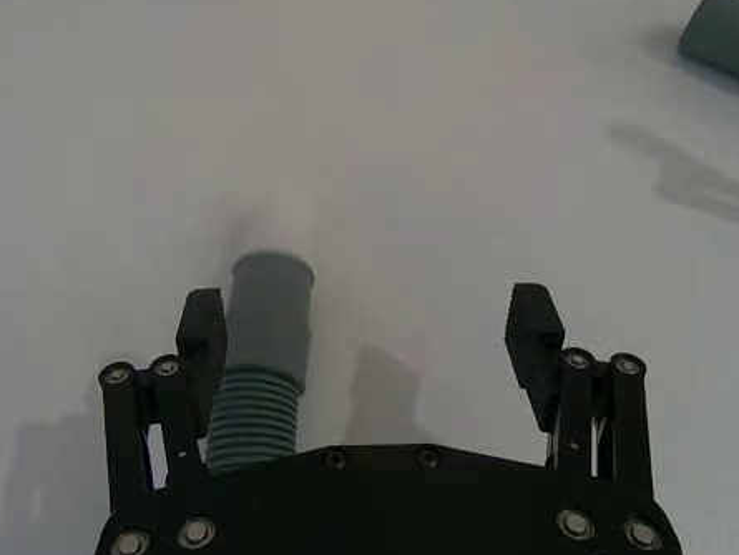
Work out how far the point at (140, 55) is from the camera's viewpoint. Answer in cm.
25.2 cm
Tell me the distance from the viewpoint to the point at (303, 233). Answer in cm.
22.1 cm
Relative to the camera, is the point at (397, 333) nearer than the point at (419, 459)?
no
From this vantage point, how far off is the point at (500, 211) in cm?
24.0 cm
Work out how far the point at (148, 143) is from the camera's viewpoint. Answer in cm.
23.1 cm
What is the distance between the point at (397, 333) and the point at (303, 233), measured point to point in cm?
4.7 cm
